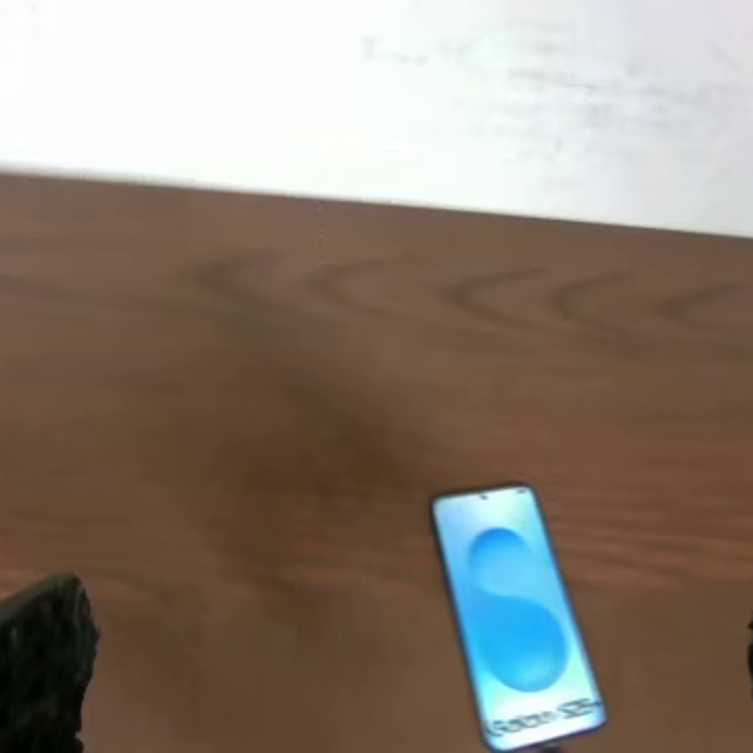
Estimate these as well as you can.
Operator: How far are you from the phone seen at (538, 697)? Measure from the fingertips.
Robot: Approximately 35 cm.
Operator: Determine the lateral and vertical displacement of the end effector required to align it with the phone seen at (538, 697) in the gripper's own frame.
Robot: Right 6 cm, down 27 cm.
